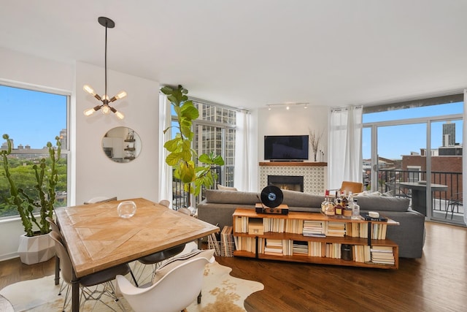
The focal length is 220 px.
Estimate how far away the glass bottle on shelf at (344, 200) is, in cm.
267.4
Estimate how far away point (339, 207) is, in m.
2.580
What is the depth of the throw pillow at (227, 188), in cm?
344.3
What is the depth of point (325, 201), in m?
2.664
